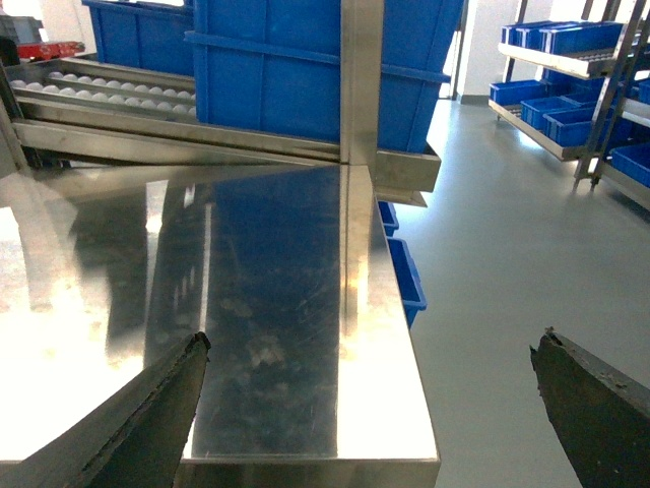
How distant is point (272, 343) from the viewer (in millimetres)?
341

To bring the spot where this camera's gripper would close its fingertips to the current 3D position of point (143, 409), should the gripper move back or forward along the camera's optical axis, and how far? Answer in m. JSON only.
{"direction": "back", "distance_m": 0.025}

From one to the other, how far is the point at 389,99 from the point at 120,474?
2.549 ft

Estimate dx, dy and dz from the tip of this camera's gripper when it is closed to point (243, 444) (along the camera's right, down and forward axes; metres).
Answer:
(-0.066, 0.100, 0.158)

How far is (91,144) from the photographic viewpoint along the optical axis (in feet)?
2.412

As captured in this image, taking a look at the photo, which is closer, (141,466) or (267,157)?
(141,466)

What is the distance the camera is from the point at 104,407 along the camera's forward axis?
0.075 metres

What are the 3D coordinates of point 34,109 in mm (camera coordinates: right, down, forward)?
(-549, -264, 747)

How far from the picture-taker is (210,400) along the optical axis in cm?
29.0

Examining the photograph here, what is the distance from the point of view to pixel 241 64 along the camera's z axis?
2.435ft

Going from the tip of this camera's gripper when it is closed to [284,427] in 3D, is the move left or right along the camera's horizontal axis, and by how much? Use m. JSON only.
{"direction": "left", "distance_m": 0.041}

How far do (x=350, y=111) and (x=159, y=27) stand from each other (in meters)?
0.774

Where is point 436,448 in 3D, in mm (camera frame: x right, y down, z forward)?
(67, 126, 260)

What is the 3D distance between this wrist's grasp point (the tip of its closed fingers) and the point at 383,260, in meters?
0.362

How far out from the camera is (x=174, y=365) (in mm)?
87

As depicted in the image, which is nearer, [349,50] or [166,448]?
[166,448]

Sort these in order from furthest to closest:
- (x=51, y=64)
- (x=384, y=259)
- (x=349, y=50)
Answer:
(x=51, y=64)
(x=349, y=50)
(x=384, y=259)

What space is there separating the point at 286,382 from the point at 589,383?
0.820 ft

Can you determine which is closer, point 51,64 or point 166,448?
point 166,448

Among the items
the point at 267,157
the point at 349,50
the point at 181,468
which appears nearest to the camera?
the point at 181,468

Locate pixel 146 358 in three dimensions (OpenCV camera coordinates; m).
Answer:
(-0.148, 0.084, 0.324)

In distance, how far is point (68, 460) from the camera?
0.211ft

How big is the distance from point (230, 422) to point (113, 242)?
316 mm

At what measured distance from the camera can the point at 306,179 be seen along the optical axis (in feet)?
2.243

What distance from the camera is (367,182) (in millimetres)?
669

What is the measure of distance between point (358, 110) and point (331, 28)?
0.515 ft

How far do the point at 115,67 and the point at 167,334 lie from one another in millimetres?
1089
